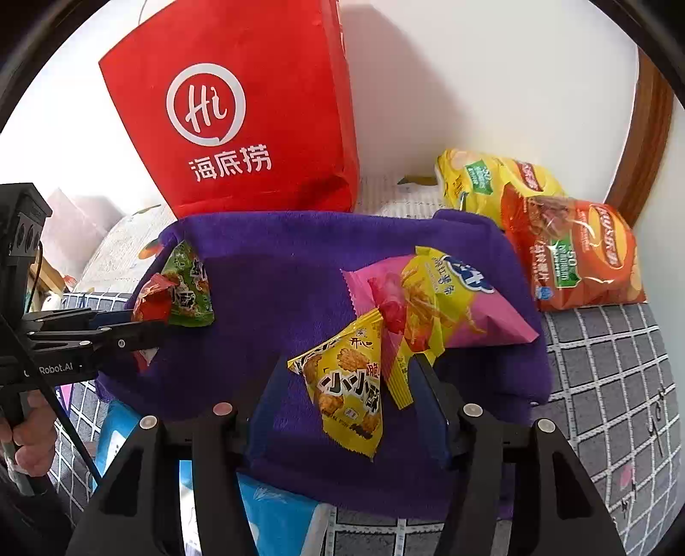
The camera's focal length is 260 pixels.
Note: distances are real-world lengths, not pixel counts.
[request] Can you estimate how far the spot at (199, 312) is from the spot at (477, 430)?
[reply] approx. 21.3 centimetres
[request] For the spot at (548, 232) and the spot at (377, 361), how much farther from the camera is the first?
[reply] approx. 2.6 centimetres
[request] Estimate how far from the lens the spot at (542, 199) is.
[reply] approx. 17.2 centimetres
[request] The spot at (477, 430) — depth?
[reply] approx. 6.4 centimetres
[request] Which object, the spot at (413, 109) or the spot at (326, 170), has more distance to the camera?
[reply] the spot at (413, 109)
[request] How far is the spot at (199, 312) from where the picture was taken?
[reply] approx. 19.7 centimetres
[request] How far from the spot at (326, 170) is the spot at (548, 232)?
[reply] approx. 19.9 centimetres
